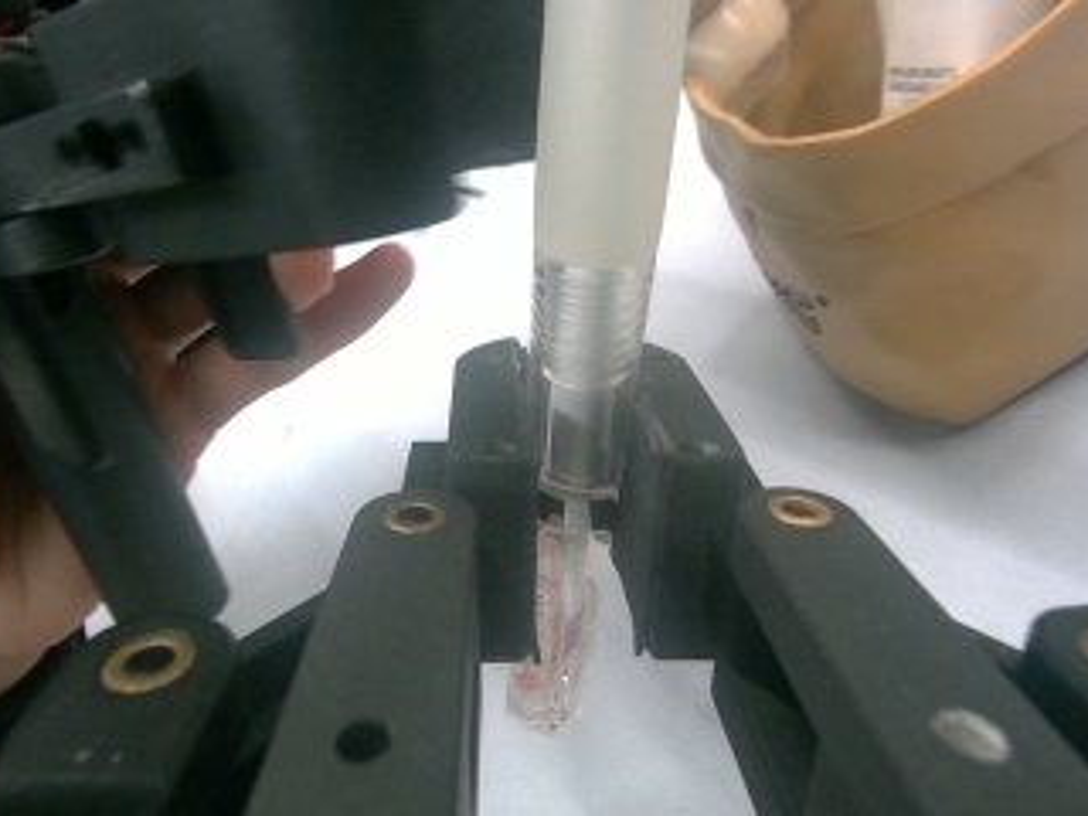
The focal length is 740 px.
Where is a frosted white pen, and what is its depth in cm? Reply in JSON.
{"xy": [610, 39], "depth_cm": 7.0}
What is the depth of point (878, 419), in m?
0.161
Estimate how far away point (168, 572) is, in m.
0.165
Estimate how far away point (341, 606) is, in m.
0.061
